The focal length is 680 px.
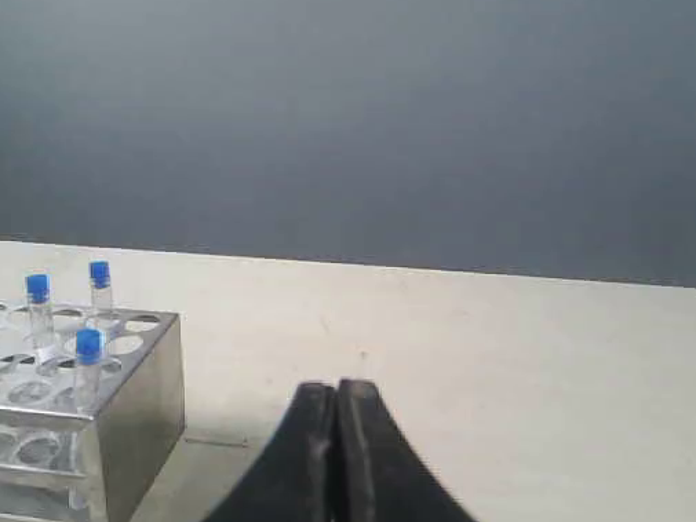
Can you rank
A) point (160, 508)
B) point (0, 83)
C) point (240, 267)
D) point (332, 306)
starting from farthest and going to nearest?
point (0, 83) > point (240, 267) > point (332, 306) > point (160, 508)

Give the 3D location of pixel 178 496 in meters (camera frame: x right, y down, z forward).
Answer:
(-0.099, 0.138, 0.402)

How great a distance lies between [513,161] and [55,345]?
612mm

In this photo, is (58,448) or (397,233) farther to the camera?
(397,233)

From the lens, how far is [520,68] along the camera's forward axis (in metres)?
0.797

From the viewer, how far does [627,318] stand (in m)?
0.606

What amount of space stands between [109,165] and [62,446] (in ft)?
2.125

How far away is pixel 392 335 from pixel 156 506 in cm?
24.4

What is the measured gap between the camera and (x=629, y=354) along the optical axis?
55.1cm

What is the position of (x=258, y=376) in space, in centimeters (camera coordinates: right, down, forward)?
(-6.8, 8.8, 51.6)

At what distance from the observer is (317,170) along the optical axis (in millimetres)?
888

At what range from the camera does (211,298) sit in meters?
0.631

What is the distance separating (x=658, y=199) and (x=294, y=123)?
1.515ft

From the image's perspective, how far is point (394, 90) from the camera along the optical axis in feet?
2.713

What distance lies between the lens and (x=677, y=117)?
0.801m

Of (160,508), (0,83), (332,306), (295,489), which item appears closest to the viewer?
(295,489)

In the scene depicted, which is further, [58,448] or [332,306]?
[332,306]

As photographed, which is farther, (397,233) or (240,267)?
(397,233)

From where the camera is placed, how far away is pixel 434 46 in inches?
31.39

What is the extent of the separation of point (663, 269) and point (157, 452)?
71.0 cm

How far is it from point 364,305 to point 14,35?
0.607 meters

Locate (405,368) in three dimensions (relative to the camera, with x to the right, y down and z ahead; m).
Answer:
(0.045, 0.083, 0.527)

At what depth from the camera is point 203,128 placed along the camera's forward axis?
0.887m
